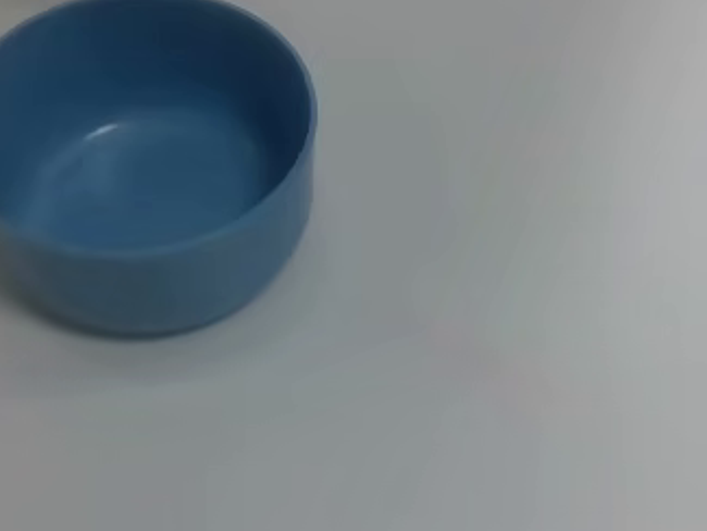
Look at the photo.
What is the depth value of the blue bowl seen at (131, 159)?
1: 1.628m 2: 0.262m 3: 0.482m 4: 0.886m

3: 0.482m

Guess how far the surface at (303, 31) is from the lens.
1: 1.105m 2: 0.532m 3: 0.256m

2: 0.532m

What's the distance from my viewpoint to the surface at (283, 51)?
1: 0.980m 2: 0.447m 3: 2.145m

2: 0.447m

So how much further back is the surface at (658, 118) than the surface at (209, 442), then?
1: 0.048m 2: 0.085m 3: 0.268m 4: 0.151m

2: 0.085m

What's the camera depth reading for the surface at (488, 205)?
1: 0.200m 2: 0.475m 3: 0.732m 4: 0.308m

2: 0.475m

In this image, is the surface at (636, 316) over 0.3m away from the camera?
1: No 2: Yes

2: Yes

